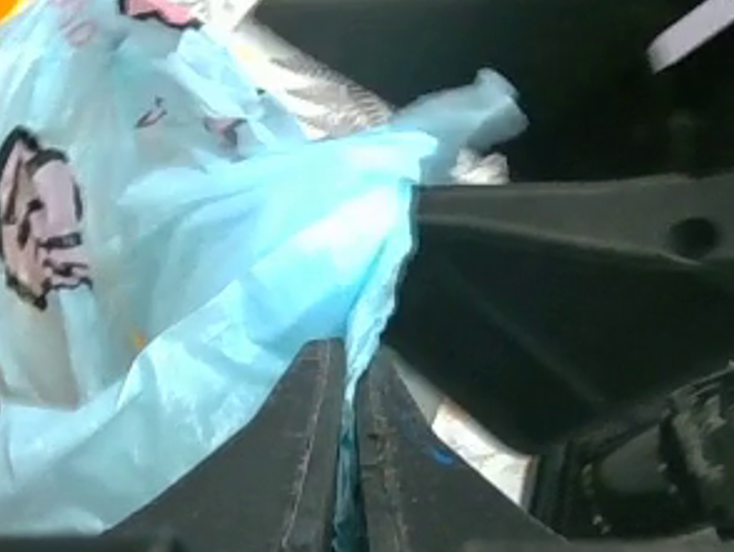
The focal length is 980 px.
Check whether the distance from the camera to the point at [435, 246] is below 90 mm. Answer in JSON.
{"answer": false}
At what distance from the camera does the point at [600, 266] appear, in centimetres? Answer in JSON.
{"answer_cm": 16.7}
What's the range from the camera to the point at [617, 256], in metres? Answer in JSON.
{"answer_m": 0.161}
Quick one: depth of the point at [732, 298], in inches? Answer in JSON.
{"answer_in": 6.6}
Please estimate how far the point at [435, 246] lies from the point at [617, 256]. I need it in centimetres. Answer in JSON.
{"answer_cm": 3.1}
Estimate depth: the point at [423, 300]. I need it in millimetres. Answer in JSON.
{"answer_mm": 183}
